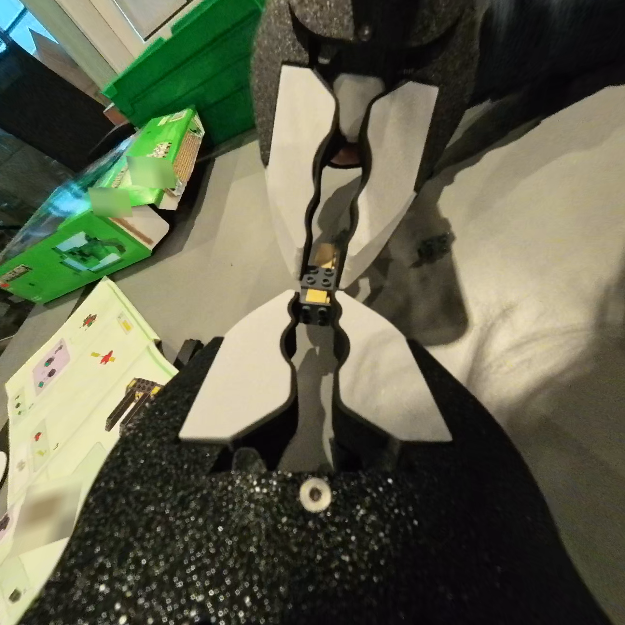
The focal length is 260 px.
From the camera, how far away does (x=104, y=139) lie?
0.859 m

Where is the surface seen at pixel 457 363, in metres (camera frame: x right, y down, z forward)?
(0.074, 0.026, 0.134)

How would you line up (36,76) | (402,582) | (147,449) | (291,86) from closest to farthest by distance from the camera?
(402,582)
(147,449)
(291,86)
(36,76)

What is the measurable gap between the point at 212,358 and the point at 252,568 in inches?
2.22

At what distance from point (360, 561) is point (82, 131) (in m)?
1.521

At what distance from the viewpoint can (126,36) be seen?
293.4 centimetres

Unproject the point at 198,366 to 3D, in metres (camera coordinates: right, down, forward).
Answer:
(-0.036, 0.017, 0.083)

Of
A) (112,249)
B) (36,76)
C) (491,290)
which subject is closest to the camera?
(491,290)

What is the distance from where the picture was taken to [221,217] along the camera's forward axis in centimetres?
31.9

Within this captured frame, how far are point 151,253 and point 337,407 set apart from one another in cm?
37.4

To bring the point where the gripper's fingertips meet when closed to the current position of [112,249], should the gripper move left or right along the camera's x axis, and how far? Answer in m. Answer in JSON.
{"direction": "left", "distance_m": 0.252}

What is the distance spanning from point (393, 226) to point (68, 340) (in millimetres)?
403

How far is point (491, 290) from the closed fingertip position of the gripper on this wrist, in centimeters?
9.8

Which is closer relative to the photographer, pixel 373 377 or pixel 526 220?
pixel 373 377

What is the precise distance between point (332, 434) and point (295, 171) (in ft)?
0.442

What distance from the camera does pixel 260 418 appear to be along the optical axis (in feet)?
0.221

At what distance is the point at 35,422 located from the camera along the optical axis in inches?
10.43

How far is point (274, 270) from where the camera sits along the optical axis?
229 millimetres

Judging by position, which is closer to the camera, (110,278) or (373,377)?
(373,377)

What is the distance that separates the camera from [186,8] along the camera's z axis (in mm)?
2794

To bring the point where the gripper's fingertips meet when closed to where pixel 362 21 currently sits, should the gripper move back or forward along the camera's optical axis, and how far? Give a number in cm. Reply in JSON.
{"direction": "back", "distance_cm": 3.8}

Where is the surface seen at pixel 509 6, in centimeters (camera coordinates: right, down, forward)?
(10.5, -16.3, 14.0)

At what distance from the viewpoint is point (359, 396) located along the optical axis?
0.074 meters

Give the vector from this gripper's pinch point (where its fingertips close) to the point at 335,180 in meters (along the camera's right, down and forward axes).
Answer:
(0.023, -0.121, 0.113)

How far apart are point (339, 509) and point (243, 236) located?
0.269m

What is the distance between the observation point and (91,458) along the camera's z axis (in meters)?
0.189

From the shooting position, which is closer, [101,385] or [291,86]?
[291,86]
